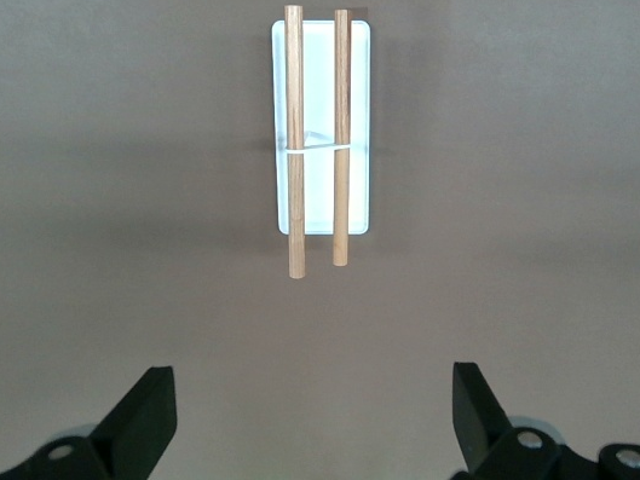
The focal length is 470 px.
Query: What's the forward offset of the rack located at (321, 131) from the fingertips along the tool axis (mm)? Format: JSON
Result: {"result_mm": 361}
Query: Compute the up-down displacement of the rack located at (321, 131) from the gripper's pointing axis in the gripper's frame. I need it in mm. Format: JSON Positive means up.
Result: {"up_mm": 101}
